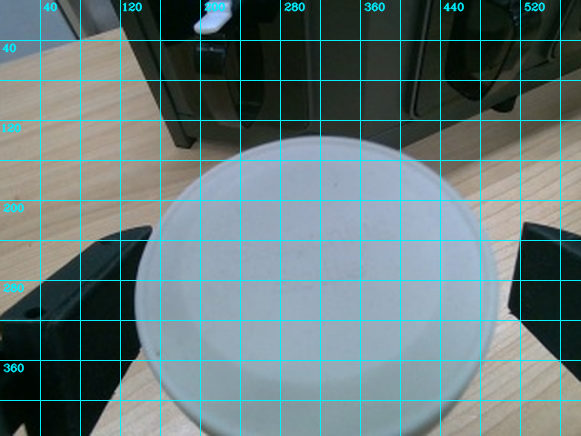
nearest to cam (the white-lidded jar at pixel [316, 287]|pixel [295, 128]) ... the white-lidded jar at pixel [316, 287]
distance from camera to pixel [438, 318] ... 7.1 centimeters
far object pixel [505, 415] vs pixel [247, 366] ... pixel [505, 415]
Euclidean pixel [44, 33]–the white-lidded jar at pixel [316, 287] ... 160.6 centimeters
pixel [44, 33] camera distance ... 130.5 centimeters
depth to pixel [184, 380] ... 6.7 centimeters
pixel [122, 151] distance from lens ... 30.3 centimeters
